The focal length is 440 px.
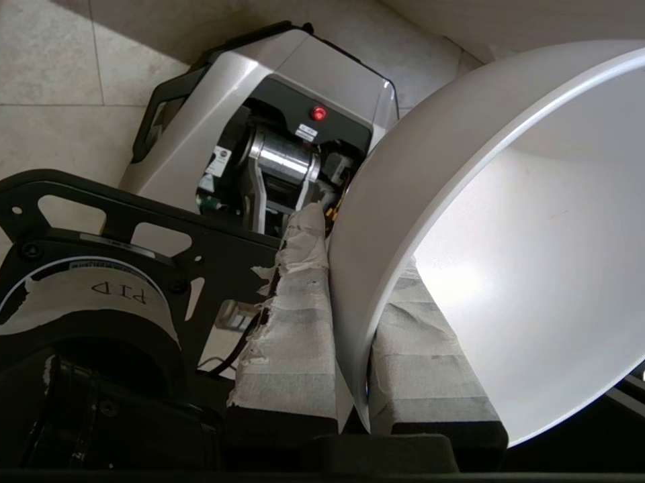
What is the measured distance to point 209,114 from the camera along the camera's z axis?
80.1cm

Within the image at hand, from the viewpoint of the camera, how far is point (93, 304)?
0.201 m

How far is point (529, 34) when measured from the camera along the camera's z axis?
2.331ft

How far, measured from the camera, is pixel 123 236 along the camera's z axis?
0.263 metres

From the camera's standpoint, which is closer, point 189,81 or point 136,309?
point 136,309

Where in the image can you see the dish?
[544,235]

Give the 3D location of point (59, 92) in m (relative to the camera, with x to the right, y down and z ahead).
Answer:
(-0.567, -0.322, 0.913)

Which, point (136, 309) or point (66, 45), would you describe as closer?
point (136, 309)

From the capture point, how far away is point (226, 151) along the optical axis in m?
0.882

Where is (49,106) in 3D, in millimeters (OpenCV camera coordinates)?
(-594, -294, 920)

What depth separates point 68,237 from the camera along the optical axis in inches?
9.60

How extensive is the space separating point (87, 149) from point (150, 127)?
0.915 ft

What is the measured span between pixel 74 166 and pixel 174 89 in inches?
15.22

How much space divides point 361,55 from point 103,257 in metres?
0.993

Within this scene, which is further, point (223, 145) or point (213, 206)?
point (213, 206)

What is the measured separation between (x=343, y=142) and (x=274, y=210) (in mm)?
209

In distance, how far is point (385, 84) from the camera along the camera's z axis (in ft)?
2.912

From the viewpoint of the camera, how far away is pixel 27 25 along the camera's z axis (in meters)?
0.840
